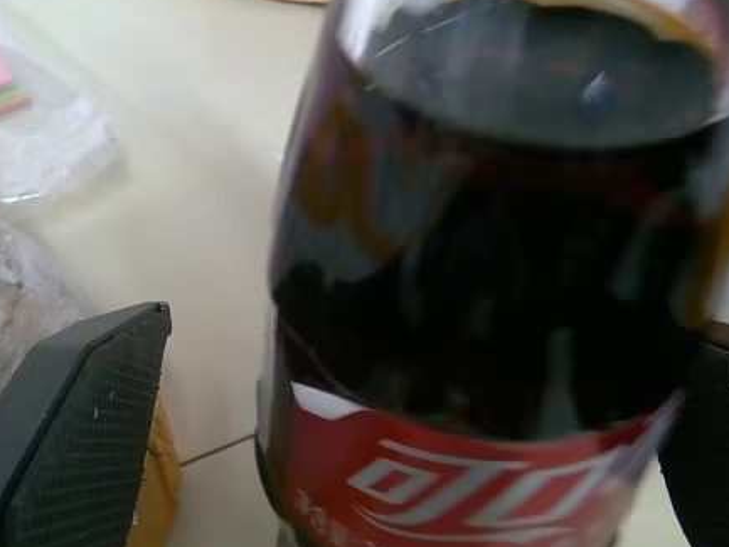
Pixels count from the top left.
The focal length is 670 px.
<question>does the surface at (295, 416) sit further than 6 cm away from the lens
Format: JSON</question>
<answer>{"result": true}</answer>
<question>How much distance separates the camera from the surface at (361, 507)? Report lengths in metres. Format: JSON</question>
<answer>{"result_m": 0.074}</answer>
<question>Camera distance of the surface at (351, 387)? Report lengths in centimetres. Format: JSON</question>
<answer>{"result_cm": 6.7}</answer>
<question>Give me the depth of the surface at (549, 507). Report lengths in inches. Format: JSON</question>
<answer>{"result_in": 2.8}</answer>
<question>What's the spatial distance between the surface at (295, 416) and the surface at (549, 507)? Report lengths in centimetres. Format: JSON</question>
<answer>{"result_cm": 2.9}</answer>
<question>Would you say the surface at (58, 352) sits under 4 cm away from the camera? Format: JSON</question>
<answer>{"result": false}</answer>
